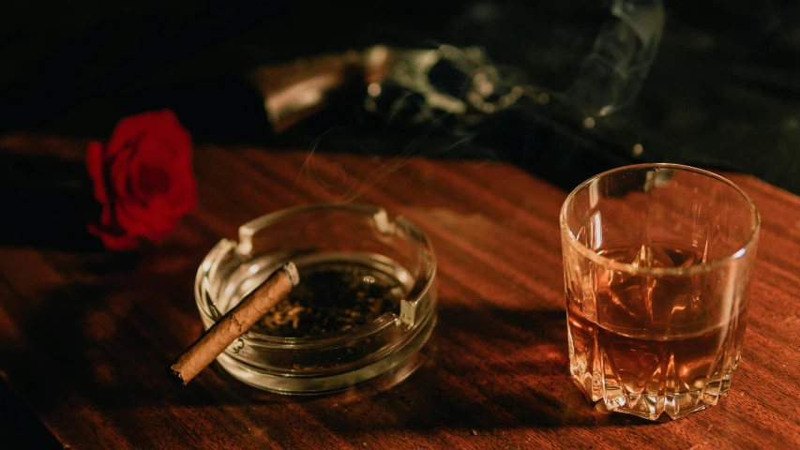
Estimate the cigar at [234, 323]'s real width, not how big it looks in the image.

Best guess: 1.1 cm.

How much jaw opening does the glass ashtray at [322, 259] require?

It measures about 11.3 cm.

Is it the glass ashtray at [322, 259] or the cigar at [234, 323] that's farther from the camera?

It's the glass ashtray.

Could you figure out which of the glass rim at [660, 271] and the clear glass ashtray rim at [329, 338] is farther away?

The clear glass ashtray rim is farther.

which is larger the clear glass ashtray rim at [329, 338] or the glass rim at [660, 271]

Looks like the clear glass ashtray rim.

